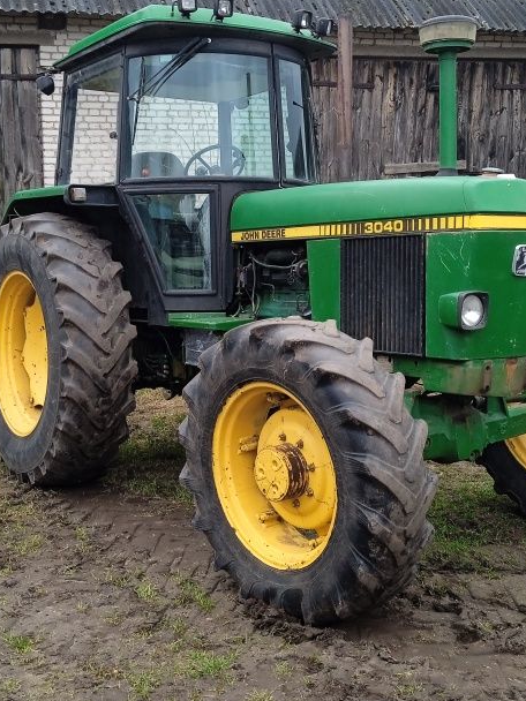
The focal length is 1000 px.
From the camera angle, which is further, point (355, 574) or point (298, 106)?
point (298, 106)

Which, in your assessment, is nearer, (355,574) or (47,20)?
(355,574)

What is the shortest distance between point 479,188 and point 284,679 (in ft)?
6.04

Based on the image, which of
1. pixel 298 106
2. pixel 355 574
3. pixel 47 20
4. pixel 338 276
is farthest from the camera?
pixel 47 20

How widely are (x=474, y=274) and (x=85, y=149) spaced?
2.58m

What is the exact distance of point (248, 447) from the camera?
12.3ft

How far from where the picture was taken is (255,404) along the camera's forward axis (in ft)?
12.2

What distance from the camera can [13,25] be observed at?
8.90m

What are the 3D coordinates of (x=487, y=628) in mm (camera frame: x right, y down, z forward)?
(754, 937, 3378)

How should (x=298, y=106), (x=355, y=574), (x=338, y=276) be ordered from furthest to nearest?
(x=298, y=106)
(x=338, y=276)
(x=355, y=574)

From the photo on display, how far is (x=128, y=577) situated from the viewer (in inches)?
153

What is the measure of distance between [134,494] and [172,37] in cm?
220

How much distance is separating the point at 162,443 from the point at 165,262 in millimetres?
1537

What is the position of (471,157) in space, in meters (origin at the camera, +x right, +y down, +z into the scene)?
(2.25, -2.09, 10.75)

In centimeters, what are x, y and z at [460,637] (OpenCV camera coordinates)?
(66, 95, 334)

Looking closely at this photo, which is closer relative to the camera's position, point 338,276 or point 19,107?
point 338,276

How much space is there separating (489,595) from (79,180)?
312 cm

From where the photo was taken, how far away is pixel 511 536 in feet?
14.2

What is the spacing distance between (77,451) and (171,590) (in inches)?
44.6

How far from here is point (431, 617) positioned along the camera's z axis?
3.48 m

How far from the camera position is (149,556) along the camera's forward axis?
4.10 m

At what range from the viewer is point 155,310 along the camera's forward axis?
4.76 meters

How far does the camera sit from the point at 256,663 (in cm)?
314
